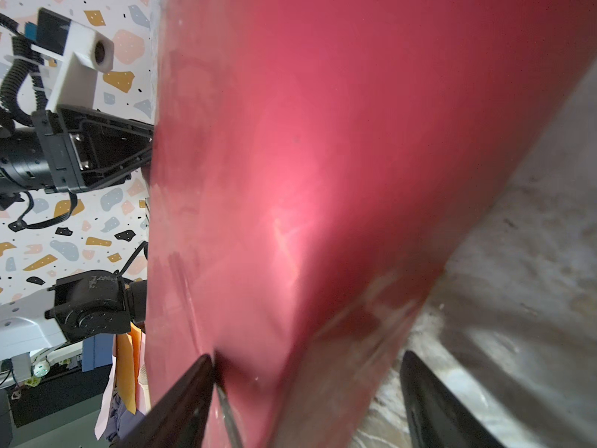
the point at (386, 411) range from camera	125 mm
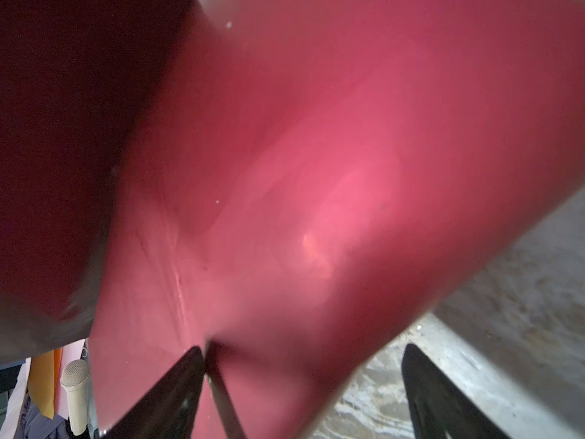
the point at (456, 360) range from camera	105 mm
